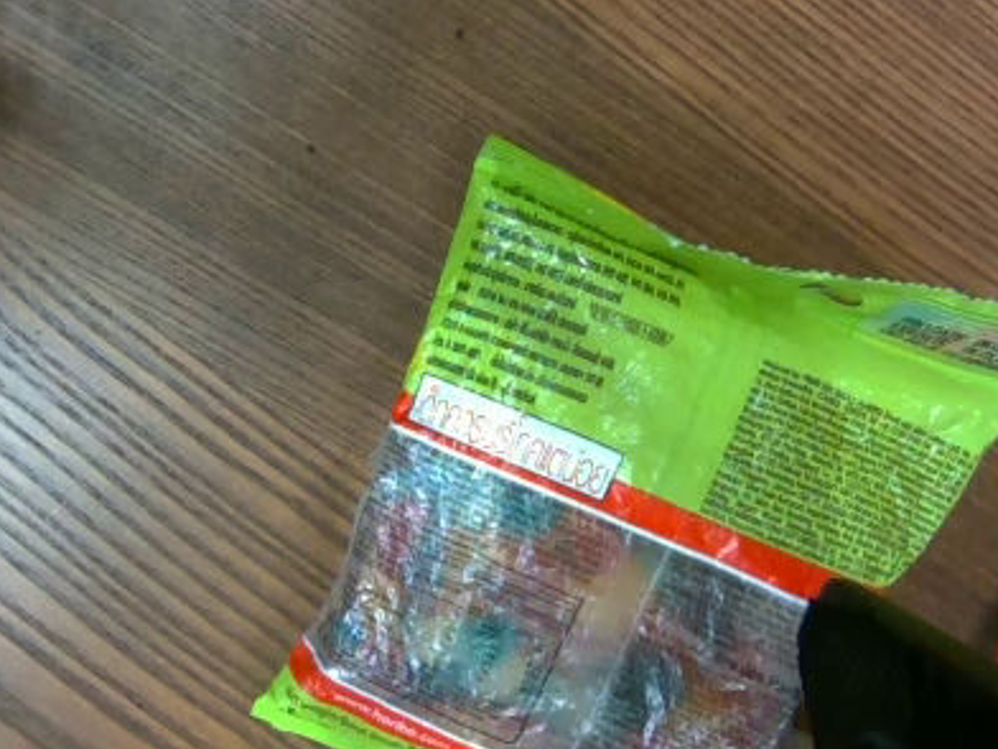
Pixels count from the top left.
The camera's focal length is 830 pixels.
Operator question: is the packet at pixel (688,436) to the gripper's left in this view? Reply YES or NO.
NO
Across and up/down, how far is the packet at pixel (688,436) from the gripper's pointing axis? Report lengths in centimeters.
The alignment correction needed for the packet at pixel (688,436) in the gripper frame is 6.8 centimeters to the right and 3.2 centimeters down.
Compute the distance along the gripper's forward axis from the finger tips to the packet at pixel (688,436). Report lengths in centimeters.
Counting only the direction the gripper points, the packet at pixel (688,436) is ahead of the jaw tips by 9.0 centimeters.
